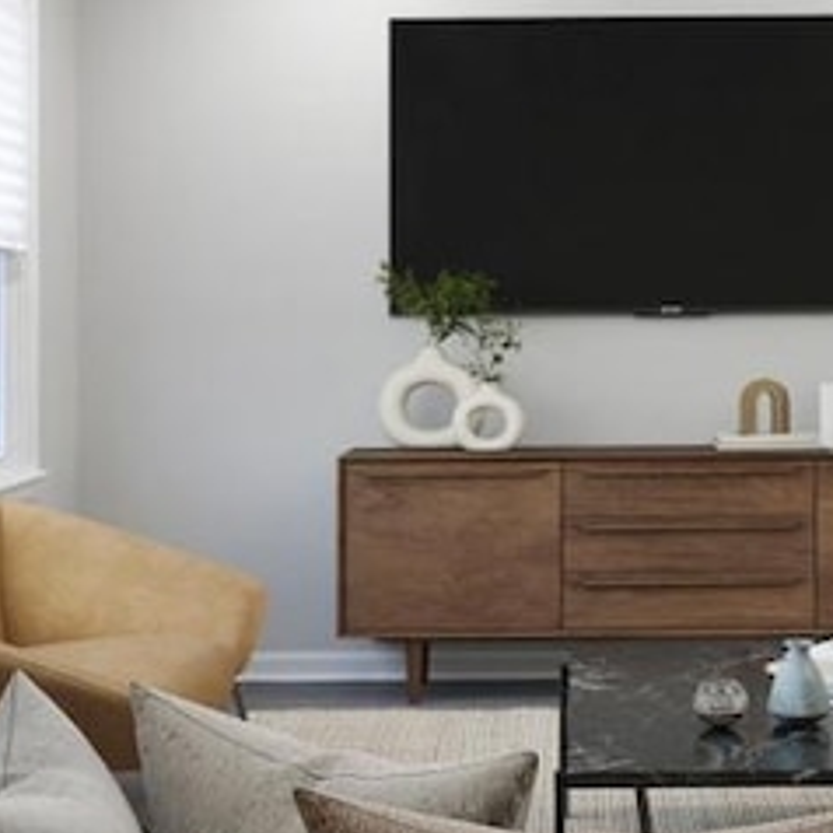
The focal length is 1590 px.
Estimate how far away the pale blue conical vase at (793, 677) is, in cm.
277.5
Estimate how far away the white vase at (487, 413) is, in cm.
461.7
